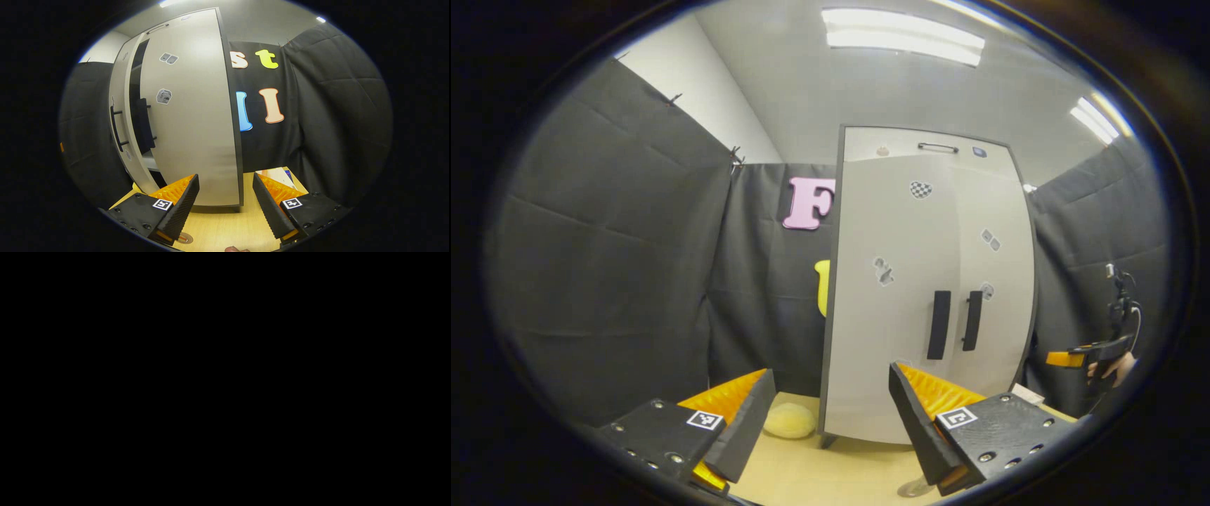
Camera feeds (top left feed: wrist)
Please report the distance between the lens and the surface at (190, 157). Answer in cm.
28.4

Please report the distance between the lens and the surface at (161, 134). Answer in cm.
26.5

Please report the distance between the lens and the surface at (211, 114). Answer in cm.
26.2

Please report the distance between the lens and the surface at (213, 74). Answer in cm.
23.9

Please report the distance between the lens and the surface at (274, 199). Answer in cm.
7.7

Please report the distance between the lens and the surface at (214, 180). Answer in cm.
30.6

